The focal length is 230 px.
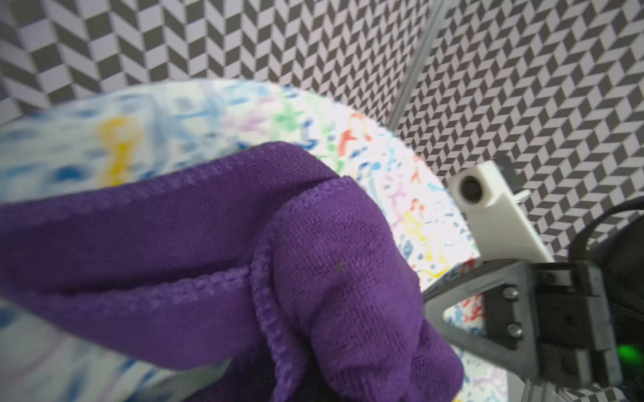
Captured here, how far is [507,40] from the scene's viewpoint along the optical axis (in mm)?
511

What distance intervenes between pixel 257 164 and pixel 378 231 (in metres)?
0.05

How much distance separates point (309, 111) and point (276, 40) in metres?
0.38

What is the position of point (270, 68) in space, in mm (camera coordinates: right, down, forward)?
(-108, -238, 414)

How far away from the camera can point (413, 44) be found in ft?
2.02

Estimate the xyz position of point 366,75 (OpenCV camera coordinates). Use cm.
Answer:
(9.6, -31.3, 57.8)

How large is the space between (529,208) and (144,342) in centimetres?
73.4

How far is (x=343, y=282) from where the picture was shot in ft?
0.23

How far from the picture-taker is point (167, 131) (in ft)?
0.22

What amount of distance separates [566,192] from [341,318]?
68.6 centimetres

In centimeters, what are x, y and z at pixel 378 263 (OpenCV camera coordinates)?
(1.6, 1.7, 7.2)

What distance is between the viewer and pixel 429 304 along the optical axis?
126mm

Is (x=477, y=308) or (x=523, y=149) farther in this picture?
(x=523, y=149)

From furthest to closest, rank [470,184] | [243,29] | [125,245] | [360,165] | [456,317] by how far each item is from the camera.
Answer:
[243,29] → [470,184] → [456,317] → [360,165] → [125,245]

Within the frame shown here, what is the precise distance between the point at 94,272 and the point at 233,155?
50mm

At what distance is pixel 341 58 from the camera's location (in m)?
0.50

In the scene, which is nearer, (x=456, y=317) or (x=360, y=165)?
(x=360, y=165)

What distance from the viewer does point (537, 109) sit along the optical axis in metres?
0.50

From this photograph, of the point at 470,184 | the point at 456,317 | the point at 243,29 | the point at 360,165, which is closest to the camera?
the point at 360,165

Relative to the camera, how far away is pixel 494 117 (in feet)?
1.84

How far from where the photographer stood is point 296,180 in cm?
8.5

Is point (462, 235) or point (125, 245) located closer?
point (125, 245)

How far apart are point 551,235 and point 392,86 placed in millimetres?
544
